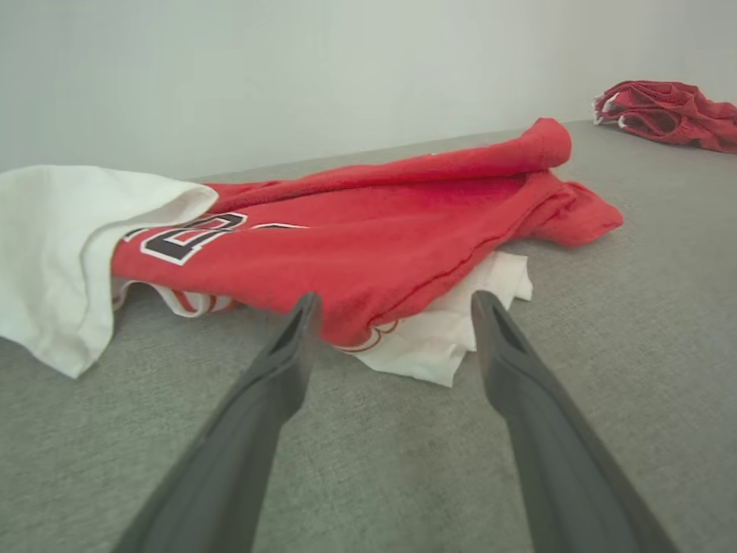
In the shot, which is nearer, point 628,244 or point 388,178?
point 388,178

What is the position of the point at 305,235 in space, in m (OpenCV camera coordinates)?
(-0.029, -0.019, 0.178)

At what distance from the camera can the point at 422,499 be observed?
131 mm

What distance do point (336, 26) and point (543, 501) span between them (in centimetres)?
55.2

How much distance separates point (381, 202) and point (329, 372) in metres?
0.10

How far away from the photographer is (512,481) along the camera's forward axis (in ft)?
0.45

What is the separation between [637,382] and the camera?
16.8cm

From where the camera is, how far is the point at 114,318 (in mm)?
192

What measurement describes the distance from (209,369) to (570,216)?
0.23m

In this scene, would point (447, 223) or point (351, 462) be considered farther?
point (447, 223)

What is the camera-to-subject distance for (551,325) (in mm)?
192

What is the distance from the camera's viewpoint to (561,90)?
2.153 ft

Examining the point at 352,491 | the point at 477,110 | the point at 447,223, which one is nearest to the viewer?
the point at 352,491

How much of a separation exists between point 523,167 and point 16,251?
261 mm

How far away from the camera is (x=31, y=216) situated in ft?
0.58

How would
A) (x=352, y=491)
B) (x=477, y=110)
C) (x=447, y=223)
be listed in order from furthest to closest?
(x=477, y=110)
(x=447, y=223)
(x=352, y=491)

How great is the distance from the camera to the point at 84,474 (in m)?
0.14

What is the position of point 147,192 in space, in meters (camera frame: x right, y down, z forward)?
(-0.111, -0.042, 0.194)

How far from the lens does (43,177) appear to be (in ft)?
0.61

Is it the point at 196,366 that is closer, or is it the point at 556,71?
the point at 196,366

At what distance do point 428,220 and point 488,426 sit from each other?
0.340 ft

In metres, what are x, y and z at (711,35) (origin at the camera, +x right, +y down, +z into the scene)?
(0.715, -0.507, 0.716)

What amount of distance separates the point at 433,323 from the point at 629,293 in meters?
0.13
